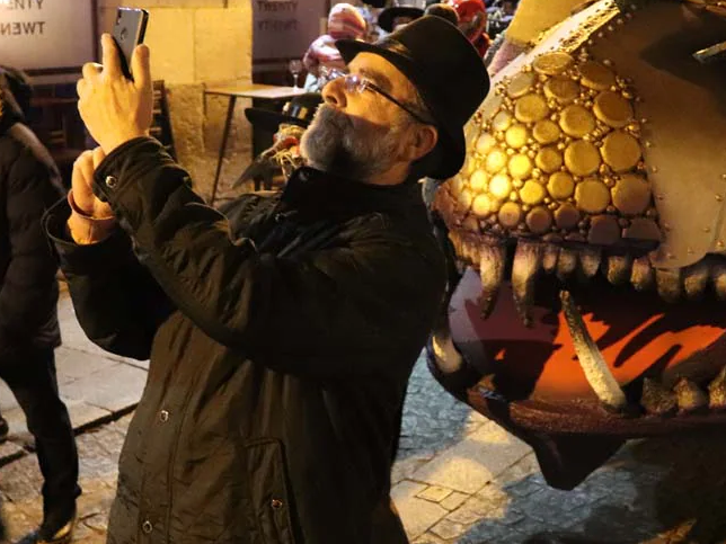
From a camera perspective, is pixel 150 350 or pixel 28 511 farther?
pixel 28 511

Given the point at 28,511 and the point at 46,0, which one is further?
the point at 46,0

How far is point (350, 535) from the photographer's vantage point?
2.20 metres

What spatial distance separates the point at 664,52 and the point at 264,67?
10178mm

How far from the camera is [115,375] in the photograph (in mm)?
6455

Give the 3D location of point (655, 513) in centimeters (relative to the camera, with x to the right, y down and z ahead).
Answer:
(116, 96, 473)

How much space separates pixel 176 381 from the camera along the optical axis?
2230 mm

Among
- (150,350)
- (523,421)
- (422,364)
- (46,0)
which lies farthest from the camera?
(46,0)

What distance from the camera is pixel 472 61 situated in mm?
2282

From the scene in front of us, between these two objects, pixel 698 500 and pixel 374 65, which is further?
pixel 698 500

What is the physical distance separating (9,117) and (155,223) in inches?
106

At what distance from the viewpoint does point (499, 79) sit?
3.72 metres

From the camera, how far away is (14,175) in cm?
435

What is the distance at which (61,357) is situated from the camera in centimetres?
679

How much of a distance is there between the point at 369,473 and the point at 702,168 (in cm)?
156

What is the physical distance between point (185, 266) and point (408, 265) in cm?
42

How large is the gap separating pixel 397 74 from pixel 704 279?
146cm

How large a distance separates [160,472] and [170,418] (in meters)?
0.10

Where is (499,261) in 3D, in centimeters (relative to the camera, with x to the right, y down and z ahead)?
(39, -3, 344)

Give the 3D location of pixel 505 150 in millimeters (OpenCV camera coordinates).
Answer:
(411, -351, 3469)

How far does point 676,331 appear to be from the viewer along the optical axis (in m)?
3.68

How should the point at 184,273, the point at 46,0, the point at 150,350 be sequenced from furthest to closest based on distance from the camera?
the point at 46,0 → the point at 150,350 → the point at 184,273

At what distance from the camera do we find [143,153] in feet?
6.51
